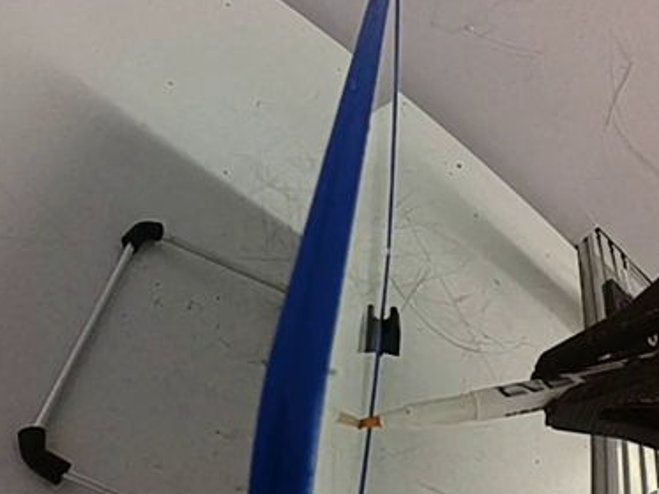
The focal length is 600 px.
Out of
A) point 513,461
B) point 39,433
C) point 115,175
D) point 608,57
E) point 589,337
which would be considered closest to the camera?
point 589,337

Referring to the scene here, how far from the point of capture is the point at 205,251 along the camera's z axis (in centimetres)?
34.3

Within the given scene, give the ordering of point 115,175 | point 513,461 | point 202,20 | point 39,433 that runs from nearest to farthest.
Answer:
point 39,433
point 115,175
point 513,461
point 202,20

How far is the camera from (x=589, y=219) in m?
0.735

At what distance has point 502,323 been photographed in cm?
49.3

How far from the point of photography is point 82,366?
0.251 metres

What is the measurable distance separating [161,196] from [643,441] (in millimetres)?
288

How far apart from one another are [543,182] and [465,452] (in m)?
0.466

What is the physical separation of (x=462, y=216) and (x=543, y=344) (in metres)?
0.148

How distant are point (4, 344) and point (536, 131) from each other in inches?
25.37

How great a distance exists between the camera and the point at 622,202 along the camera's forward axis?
71.2 centimetres

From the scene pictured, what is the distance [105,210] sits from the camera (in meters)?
0.318

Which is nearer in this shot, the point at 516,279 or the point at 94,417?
the point at 94,417

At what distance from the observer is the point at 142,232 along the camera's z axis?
321 mm

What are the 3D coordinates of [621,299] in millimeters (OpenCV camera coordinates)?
(344, 59, 653)

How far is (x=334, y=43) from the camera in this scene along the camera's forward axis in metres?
0.695

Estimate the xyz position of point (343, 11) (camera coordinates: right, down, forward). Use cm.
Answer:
(1.9, -29.2, 70.8)

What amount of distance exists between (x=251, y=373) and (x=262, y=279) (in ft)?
0.226

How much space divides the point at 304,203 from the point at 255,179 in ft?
0.135

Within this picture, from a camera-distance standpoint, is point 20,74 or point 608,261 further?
point 608,261

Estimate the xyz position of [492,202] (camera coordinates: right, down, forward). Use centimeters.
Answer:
(18.0, -5.0, 64.9)

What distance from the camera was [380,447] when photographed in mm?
323

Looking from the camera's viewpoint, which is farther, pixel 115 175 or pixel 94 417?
pixel 115 175
